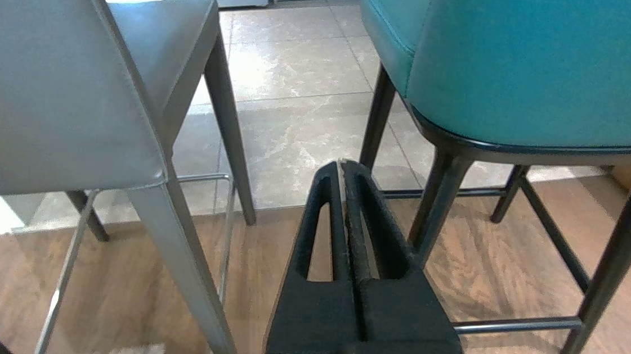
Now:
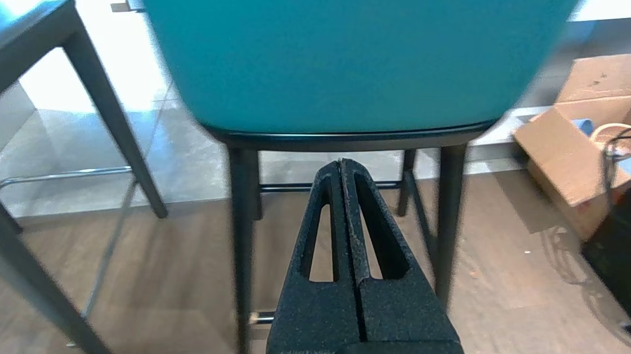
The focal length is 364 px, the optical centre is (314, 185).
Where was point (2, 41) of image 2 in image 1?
[187, 47]
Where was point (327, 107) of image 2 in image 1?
[623, 121]
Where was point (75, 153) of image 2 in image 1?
hidden
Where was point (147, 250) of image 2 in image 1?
[243, 259]
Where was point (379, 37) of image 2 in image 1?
out of view
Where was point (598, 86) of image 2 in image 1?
out of view
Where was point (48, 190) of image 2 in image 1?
[127, 196]
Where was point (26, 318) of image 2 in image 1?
[134, 330]
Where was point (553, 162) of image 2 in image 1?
out of view
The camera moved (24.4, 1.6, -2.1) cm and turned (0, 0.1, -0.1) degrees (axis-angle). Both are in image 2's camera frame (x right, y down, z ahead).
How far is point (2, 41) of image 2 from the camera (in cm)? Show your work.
Match in image 1: (187, 47)
Lens distortion: small
With the camera's turn undone = (187, 47) rotated by (0, -0.1, 0.1) degrees = (187, 47)
Disparity in x = 187 − 2 = 185 px
Pixels from centre = 187 − 314 = -127 px
Depth = (focal length × move right − pixels from centre × move ahead) / disparity = (364 × 24.4 − (-127) × (-2.1)) / 185 = (8881.6 − 266.7) / 185 = 8614.9 / 185 = 46.6 cm
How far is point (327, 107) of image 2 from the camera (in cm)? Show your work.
Match in image 1: (623, 121)
Lens distortion: small
With the camera's turn undone = (623, 121) rotated by (0, -0.1, 0.1) degrees = (622, 122)
Disparity in x = 622 − 327 = 295 px
Pixels from centre = 622 − 314 = 308 px
Depth = (focal length × move right − pixels from centre × move ahead) / disparity = (364 × 24.4 − 308 × (-2.1)) / 295 = (8881.6 − (-646.8)) / 295 = 9528.4 / 295 = 32.3 cm
